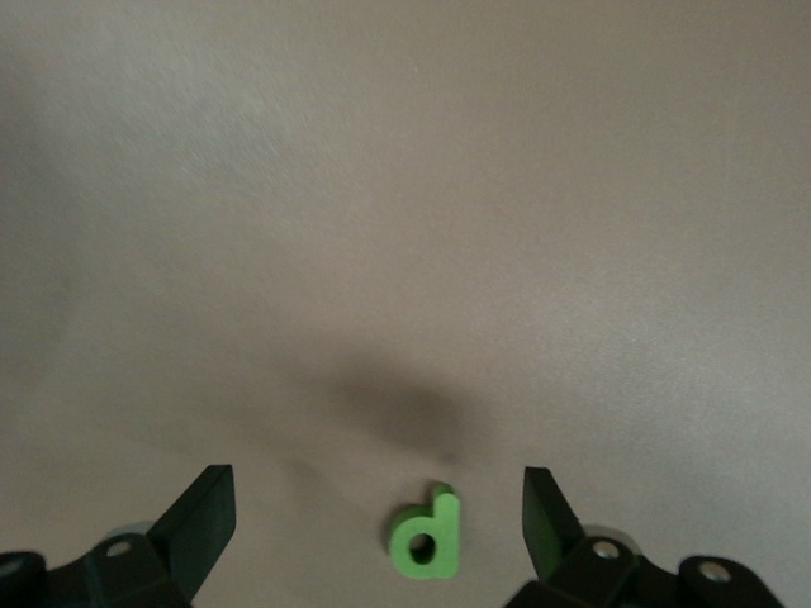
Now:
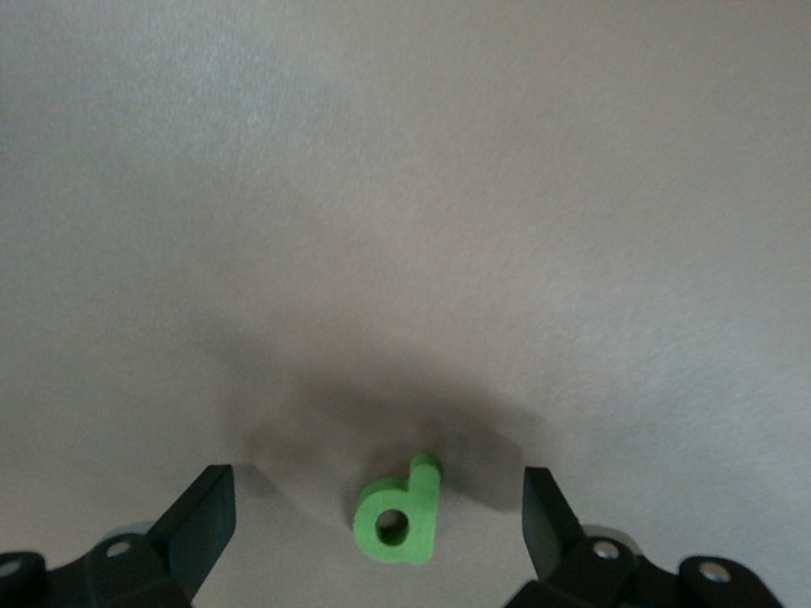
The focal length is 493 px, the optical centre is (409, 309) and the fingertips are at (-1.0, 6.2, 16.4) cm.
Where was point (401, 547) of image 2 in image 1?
[430, 565]
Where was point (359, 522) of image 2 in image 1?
[393, 547]
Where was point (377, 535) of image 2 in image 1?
[410, 556]
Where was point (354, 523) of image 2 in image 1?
[389, 548]
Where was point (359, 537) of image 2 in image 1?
[394, 560]
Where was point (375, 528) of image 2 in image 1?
[408, 551]
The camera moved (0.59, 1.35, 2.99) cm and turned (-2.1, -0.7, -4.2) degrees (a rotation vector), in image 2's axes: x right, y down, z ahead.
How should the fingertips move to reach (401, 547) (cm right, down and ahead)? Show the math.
Same point in image 1: (430, 565)
Lens distortion: small
Without the rotation = (430, 565) rotated by (2.1, 0.7, 4.2) degrees = (418, 544)
Disparity in x = 418 - 401 = 17 px
Pixels from centre = 418 - 409 = 9 px
Depth = (focal length · move right - pixels from centre · move ahead) / disparity = (493 · 0.59 - 9 · 2.99) / 17 = (290.87 - 26.91) / 17 = 263.96 / 17 = 15.5 cm
Right of the camera = (x - centre x) · depth / focal length = (401 - 409) · 15.5 / 493 = -0.3 cm
Down from the camera = (y - centre y) · depth / focal length = (547 - 309) · 15.5 / 493 = 7.5 cm
Offset = (right, down, depth) - fingertips = (-0.3, 7.5, 15.5) - (-1.0, 6.2, 16.4) = (0.7, 1.3, -0.9) cm
Between the fingers? maybe
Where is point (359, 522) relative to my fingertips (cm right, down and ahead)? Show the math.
Same point in image 1: (393, 547)
Lens distortion: small
Without the rotation = (393, 547) rotated by (2.1, 0.7, 4.2) degrees = (383, 523)
Disparity in x = 383 - 359 = 24 px
Pixels from centre = 383 - 409 = -26 px
Depth = (focal length · move right - pixels from centre · move ahead) / disparity = (493 · 0.59 - (-26) · 2.99) / 24 = (290.87 - (-77.74)) / 24 = 368.61 / 24 = 15.4 cm
Right of the camera = (x - centre x) · depth / focal length = (359 - 409) · 15.4 / 493 = -1.6 cm
Down from the camera = (y - centre y) · depth / focal length = (522 - 309) · 15.4 / 493 = 6.7 cm
Offset = (right, down, depth) - fingertips = (-1.6, 6.7, 15.4) - (-1.0, 6.2, 16.4) = (-0.6, 0.5, -1.0) cm
Between the fingers? yes
